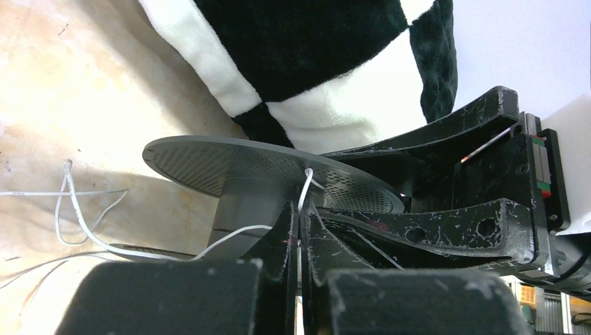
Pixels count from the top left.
**Question:** Tell me the distance between the spot at column 244, row 54 and the spot at column 185, row 69.
[A] 20.2 cm
[B] 41.8 cm
[C] 9.8 cm
[D] 86.4 cm
**Answer:** C

**Question:** Is it the case that the spot at column 207, row 218 lies farther from the camera than the spot at column 214, row 157?
[A] No
[B] Yes
**Answer:** B

**Question:** Identify the one closer to the camera: the spot at column 483, row 175 or the spot at column 244, row 54.
[A] the spot at column 244, row 54
[B] the spot at column 483, row 175
**Answer:** B

**Question:** How much is the distance from the spot at column 214, row 157 to the spot at column 151, row 93?
[A] 14.7 cm
[B] 1.7 cm
[C] 3.5 cm
[D] 7.1 cm
**Answer:** A

**Question:** What's the range from the camera to the spot at column 151, row 93?
[A] 46.8 cm
[B] 27.5 cm
**Answer:** B

**Question:** What is the distance between the camera and the spot at column 185, row 69?
[A] 60.2 cm
[B] 42.6 cm
[C] 30.1 cm
**Answer:** C

**Question:** Find the distance between the spot at column 399, row 138 and the camera.
[A] 27.1 cm
[B] 40.4 cm
[C] 60.4 cm
[D] 18.1 cm
**Answer:** D

**Question:** The spot at column 483, row 175 is how far from the spot at column 399, row 138?
[A] 4.9 cm
[B] 3.2 cm
**Answer:** A

